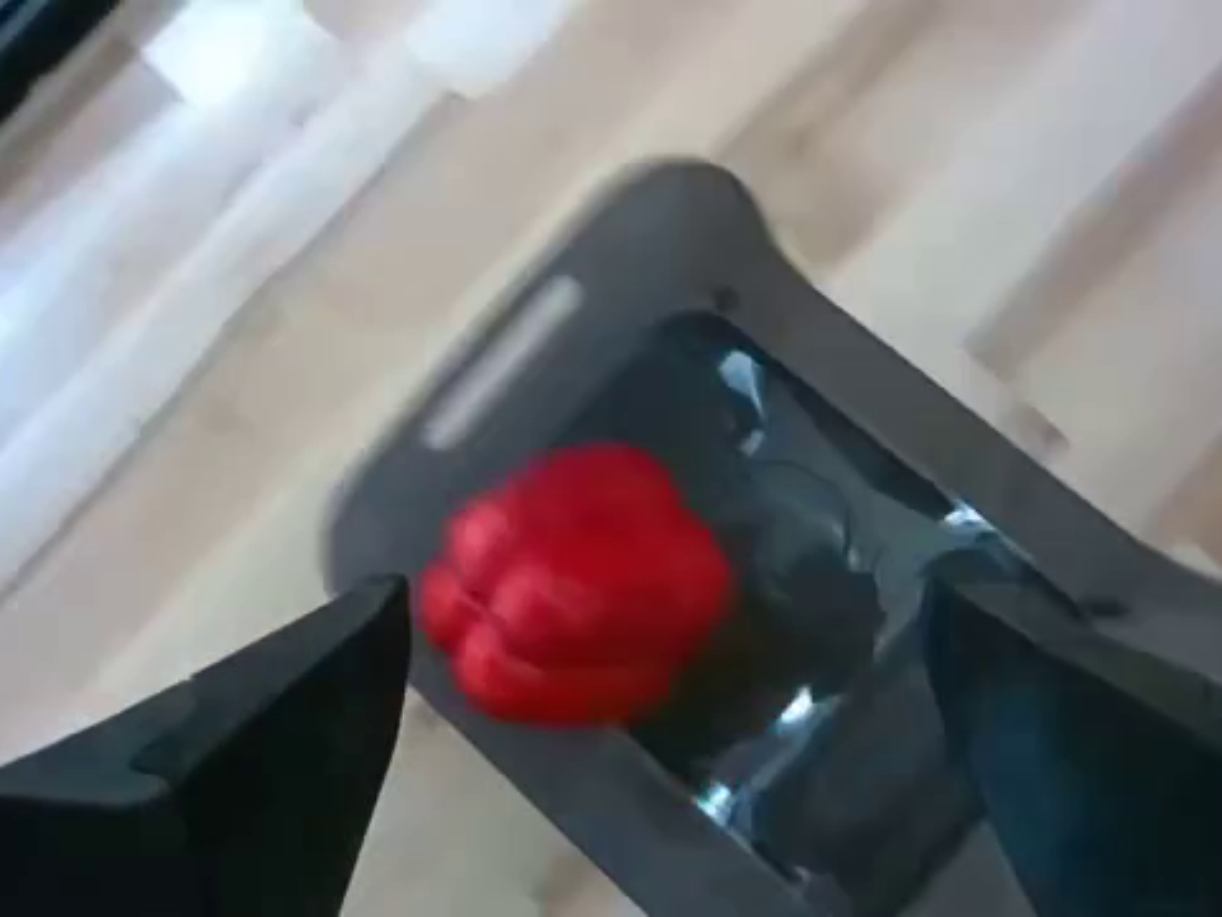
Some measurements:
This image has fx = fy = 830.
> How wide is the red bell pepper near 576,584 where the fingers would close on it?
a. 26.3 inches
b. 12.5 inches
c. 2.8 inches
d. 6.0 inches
c
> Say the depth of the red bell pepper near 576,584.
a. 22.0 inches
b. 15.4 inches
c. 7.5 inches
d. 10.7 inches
c
